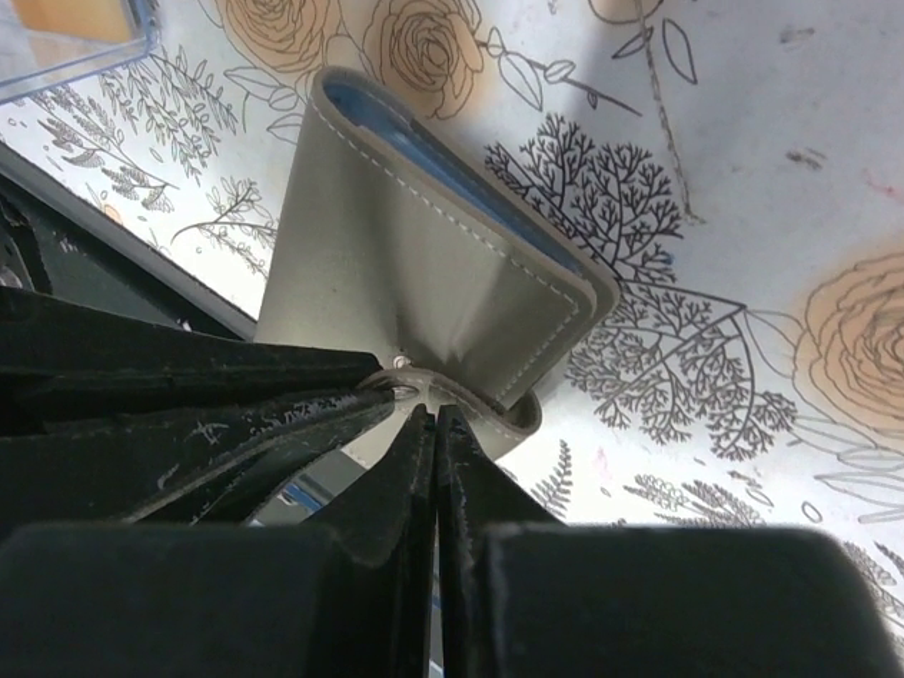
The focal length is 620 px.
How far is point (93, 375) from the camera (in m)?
0.10
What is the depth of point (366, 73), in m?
0.13
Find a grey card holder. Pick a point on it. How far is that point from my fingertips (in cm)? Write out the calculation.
Where the fingertips would meet: pixel (437, 418), depth ≈ 14.9 cm
Grey card holder: pixel (428, 276), depth ≈ 13.4 cm
Forward = object depth − fingertip depth = 13.4 − 14.9 = -1.5 cm
Right of the fingertips ≈ -0.2 cm
Down from the fingertips ≈ -3.2 cm
Total distance = √(forward² + right² + down²) = √((-1.5)² + (-0.2)² + (-3.2)²) = 3.5 cm
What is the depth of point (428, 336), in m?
0.14
